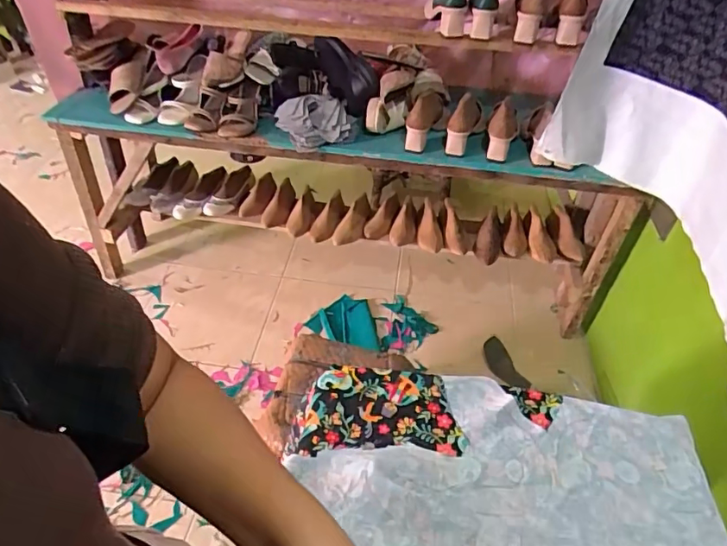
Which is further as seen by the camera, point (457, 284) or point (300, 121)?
point (457, 284)

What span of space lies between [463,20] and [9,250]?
1126mm

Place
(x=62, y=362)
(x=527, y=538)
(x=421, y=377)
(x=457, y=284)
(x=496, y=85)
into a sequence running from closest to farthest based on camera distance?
(x=62, y=362)
(x=527, y=538)
(x=421, y=377)
(x=496, y=85)
(x=457, y=284)

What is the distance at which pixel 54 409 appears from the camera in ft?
0.832

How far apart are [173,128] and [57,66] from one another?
1.246 ft

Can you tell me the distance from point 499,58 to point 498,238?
502 mm

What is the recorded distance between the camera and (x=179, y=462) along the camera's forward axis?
0.310 meters

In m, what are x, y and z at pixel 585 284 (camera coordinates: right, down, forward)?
(0.635, 0.033, 1.483)

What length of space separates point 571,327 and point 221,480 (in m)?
1.447

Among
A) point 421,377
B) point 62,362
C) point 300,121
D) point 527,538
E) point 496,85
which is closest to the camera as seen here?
point 62,362

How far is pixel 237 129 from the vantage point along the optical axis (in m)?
1.283

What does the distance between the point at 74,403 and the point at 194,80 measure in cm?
124.8

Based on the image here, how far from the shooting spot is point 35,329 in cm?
25.5

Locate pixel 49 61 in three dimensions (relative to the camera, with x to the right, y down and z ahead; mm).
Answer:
(-831, -559, 1374)

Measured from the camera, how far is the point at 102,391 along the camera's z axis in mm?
273

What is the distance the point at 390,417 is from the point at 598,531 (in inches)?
9.96

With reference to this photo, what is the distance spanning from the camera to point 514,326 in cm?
162.5

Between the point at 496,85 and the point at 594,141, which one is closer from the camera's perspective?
the point at 594,141

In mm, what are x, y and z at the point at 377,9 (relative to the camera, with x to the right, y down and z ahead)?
(36, -671, 1320)

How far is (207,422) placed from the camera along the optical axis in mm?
329

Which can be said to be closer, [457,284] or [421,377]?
[421,377]

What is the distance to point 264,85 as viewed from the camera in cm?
134.4

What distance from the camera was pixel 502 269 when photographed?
5.663 ft
